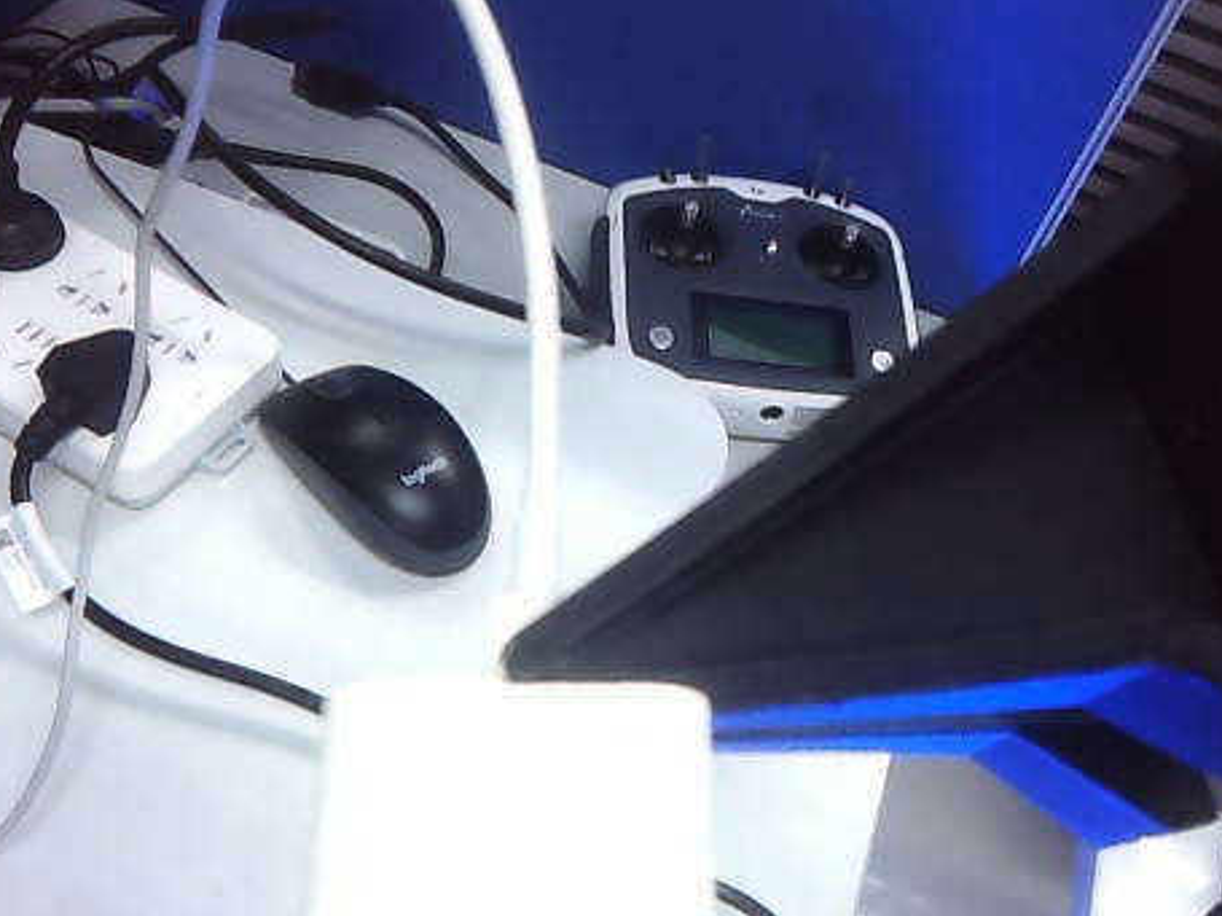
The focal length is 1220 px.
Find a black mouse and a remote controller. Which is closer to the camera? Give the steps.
Black mouse: at (374, 447), depth ≈ 46.8 cm
Remote controller: at (766, 291), depth ≈ 64.0 cm
Comparison: 46.8 < 64.0
Answer: black mouse
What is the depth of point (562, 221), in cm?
70.9
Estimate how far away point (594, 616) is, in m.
0.125
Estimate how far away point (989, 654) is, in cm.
11.8
